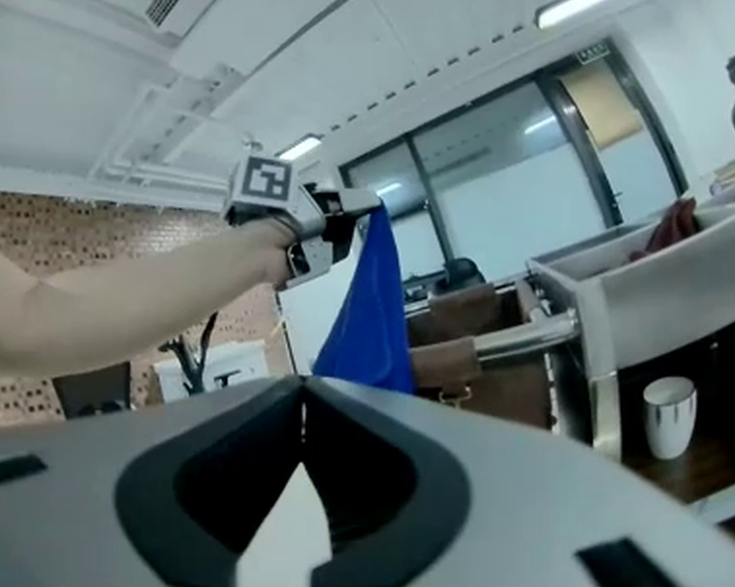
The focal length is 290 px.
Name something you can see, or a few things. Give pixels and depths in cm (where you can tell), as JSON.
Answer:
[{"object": "rail", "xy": [518, 339], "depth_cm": 28.2}, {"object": "cloth", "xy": [370, 313]}]

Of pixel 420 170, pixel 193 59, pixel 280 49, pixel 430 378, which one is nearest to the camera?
pixel 430 378

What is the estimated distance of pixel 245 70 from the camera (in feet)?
4.58

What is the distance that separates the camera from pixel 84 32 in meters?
0.79

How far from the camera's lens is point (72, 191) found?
1.87m

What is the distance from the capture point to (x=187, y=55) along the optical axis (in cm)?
108.6

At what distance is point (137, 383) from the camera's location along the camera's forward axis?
2.31m

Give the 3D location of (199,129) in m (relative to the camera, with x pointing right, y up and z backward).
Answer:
(-1.467, 1.428, -2.041)

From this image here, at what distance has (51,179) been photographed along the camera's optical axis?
65.97 inches

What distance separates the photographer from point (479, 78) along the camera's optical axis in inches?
100.82

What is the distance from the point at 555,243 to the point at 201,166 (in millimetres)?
4042

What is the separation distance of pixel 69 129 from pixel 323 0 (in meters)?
2.37

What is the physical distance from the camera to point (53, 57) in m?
0.80

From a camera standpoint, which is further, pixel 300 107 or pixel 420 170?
pixel 420 170

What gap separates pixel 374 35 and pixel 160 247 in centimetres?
305.3

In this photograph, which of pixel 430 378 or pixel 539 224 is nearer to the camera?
pixel 430 378

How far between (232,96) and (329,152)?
5.294 ft

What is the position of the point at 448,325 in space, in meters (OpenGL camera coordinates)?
(0.185, -0.075, -0.692)
